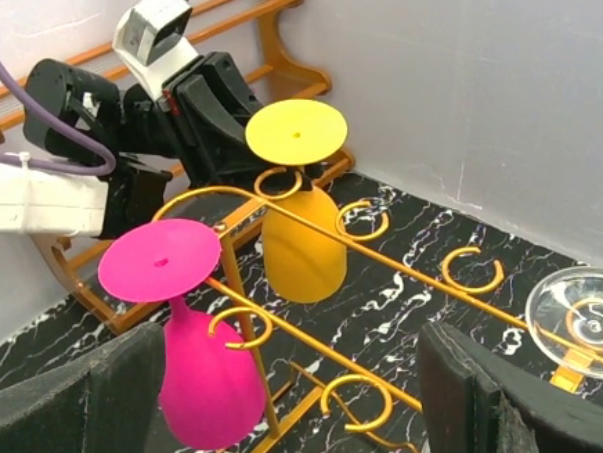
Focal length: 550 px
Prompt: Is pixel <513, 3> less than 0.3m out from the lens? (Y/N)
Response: N

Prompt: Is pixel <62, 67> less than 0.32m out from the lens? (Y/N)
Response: N

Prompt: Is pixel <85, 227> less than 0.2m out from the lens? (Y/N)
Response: N

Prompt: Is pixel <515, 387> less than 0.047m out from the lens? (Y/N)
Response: N

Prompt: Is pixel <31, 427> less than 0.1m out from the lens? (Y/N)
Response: Y

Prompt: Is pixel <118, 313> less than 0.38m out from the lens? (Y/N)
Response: N

